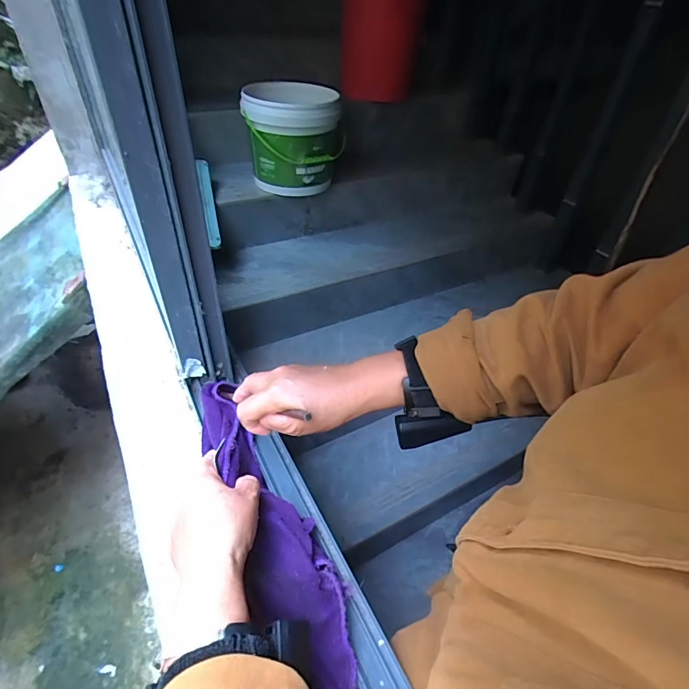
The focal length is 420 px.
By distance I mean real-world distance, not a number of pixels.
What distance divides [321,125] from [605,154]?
41.26 inches

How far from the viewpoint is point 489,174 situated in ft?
5.549

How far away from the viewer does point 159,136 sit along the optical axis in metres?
0.360

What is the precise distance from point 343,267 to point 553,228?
37.36 inches

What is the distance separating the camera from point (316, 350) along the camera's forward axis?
50.10 inches

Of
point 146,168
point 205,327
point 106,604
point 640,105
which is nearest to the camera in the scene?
point 146,168

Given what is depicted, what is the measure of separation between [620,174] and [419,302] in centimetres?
87.4

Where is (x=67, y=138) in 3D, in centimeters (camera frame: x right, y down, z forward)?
(-70.8, -52.7, 107.6)

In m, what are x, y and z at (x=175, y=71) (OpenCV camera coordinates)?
(-0.131, -0.212, 0.326)

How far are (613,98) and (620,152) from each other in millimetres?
214

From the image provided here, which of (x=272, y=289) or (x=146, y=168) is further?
(x=272, y=289)

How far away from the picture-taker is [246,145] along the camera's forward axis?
140.7cm

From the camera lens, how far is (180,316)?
485 mm

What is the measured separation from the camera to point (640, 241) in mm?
1218

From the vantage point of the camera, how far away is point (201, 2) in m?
1.199

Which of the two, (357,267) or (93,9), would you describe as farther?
(357,267)

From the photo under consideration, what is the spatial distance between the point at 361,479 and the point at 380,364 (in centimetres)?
81.3

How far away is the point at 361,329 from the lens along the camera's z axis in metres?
1.335

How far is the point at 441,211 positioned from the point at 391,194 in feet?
0.736

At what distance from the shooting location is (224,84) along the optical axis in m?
1.510

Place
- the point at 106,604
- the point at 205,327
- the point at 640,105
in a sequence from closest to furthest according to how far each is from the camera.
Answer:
the point at 205,327 → the point at 640,105 → the point at 106,604

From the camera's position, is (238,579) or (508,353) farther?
(508,353)

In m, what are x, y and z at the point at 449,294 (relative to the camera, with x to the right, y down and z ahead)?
(0.385, -0.182, 1.541)
